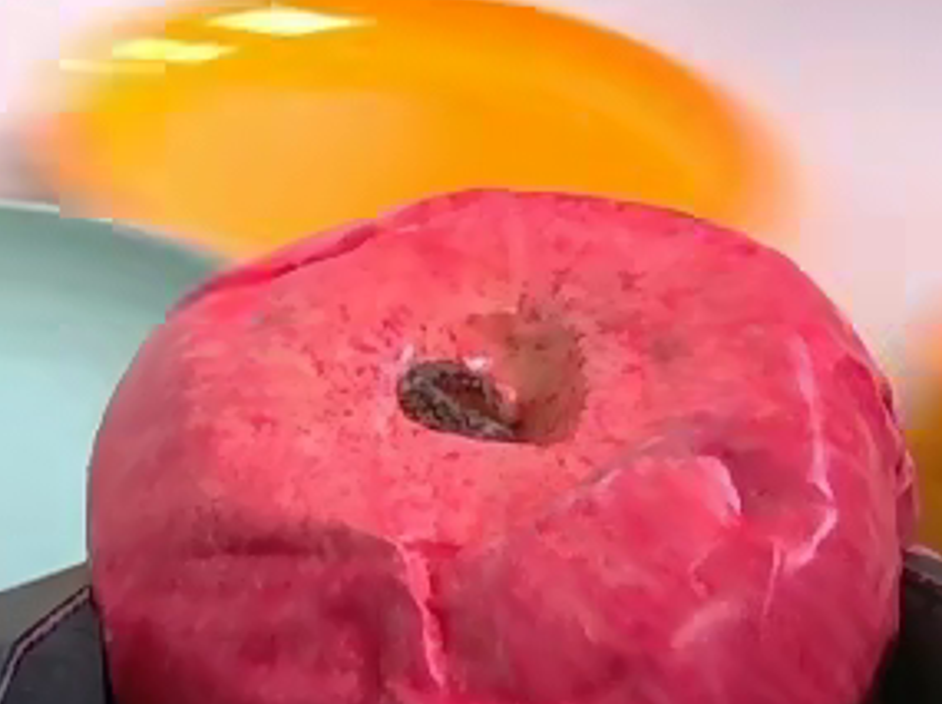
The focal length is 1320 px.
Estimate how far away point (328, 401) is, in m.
0.10
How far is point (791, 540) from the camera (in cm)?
8.4
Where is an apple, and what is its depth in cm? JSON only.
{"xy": [504, 497], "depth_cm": 8.6}
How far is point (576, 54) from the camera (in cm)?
42.1
